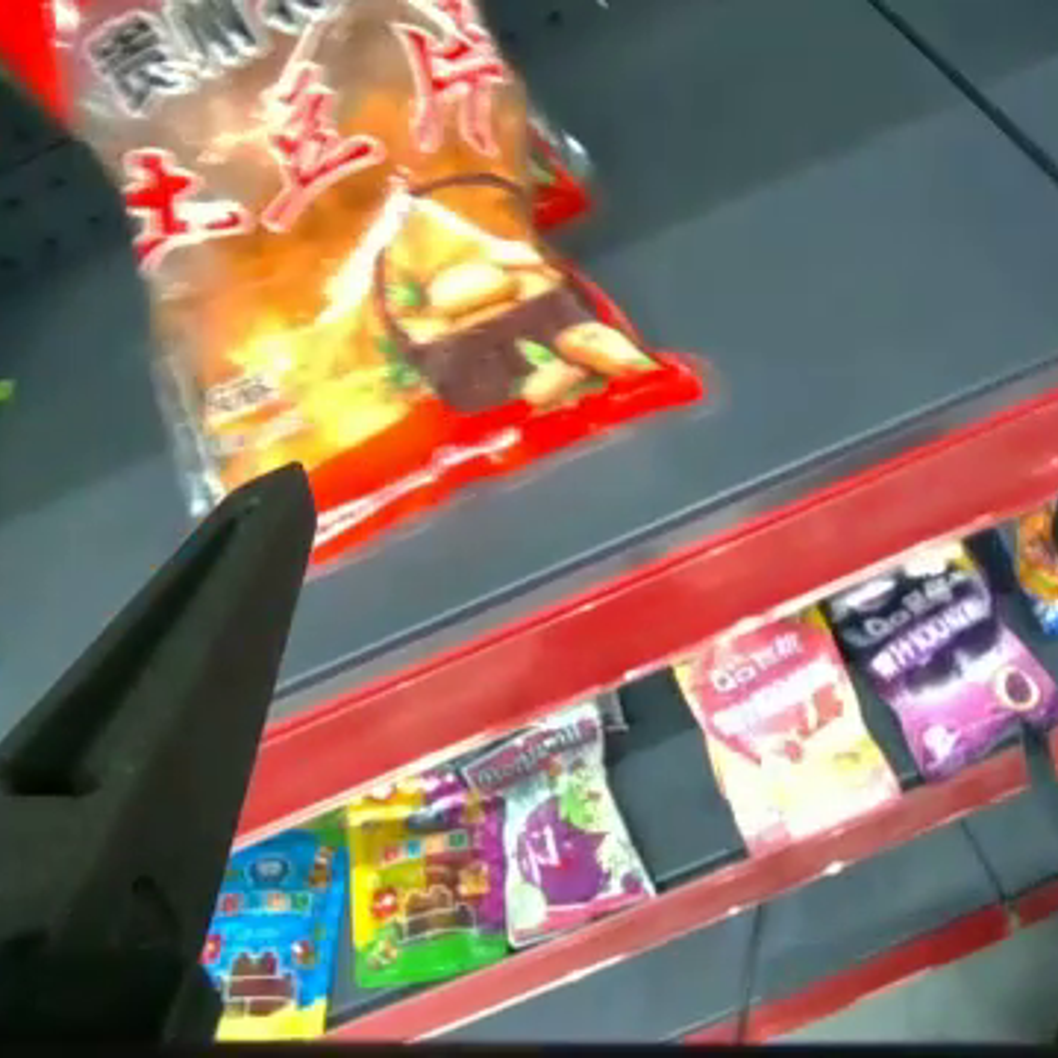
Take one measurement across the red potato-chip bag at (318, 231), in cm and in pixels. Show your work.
Actual size ≈ 13.6 cm
Endpoints: (156, 301), (526, 142)
Apparent size = √((526 - 156)² + (301 - 142)²) = 403 px
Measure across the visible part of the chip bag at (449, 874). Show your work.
Actual size ≈ 10.9 cm
Endpoints: (353, 880), (503, 872)
Apparent size = √((503 - 353)² + (880 - 872)²) = 150 px
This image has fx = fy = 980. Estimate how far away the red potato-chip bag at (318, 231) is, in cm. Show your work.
Depth = focal length × actual size / apparent size = 980 × 13.6 / 403 = 33.1 cm
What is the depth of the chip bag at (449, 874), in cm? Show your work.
Depth = focal length × actual size / apparent size = 980 × 10.9 / 150 = 71.2 cm
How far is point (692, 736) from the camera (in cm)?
71.5
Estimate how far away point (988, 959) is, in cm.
100.1
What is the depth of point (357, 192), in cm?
31.1
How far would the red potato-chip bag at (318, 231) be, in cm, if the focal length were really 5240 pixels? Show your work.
Depth = focal length × actual size / apparent size = 5240 × 13.6 / 403 = 176.8 cm
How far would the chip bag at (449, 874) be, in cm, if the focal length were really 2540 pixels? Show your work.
Depth = focal length × actual size / apparent size = 2540 × 10.9 / 150 = 184.6 cm
